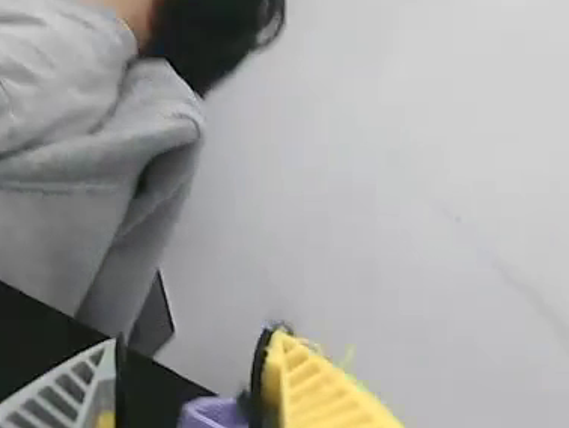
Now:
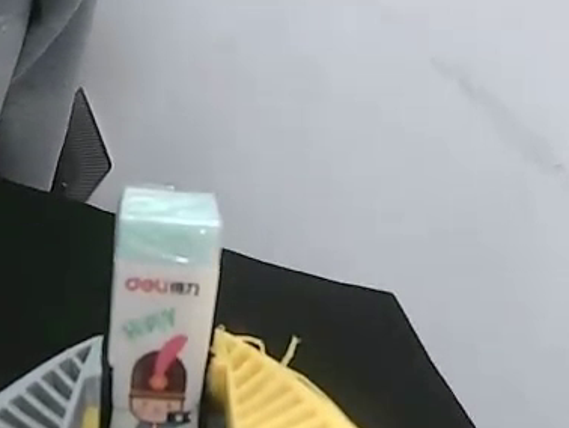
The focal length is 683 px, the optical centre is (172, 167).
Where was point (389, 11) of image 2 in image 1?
[461, 221]
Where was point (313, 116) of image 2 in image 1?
[382, 313]
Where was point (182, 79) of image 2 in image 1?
[253, 260]
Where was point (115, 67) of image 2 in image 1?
[188, 240]
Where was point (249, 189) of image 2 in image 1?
hidden
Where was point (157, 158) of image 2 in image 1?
[220, 335]
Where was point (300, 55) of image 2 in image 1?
[371, 251]
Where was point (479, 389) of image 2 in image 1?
out of view
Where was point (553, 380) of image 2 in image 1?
out of view
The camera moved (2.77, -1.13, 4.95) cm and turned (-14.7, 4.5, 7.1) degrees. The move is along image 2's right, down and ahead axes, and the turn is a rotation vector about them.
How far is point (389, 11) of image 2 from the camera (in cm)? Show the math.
Match in image 1: (461, 221)
Lens distortion: small
Corrected for the turn = (461, 221) rotated by (14.7, -4.5, -7.1) degrees = (398, 13)
Disparity in x = 398 - 389 = 9 px, too small to triangulate
Depth by eye ~ 80.3 cm
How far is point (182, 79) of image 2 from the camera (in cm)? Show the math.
Match in image 1: (253, 260)
Lens distortion: small
Corrected for the turn = (253, 260) rotated by (14.7, -4.5, -7.1) degrees = (199, 77)
Disparity in x = 199 - 182 = 17 px
Pixels from centre = 199 - 172 = 27 px
Depth = (focal length * move right - pixels from centre * move ahead) / disparity = (683 * 2.77 - 27 * 4.95) / 17 = (1891.91 - 133.65) / 17 = 1758.26 / 17 = 103.4 cm
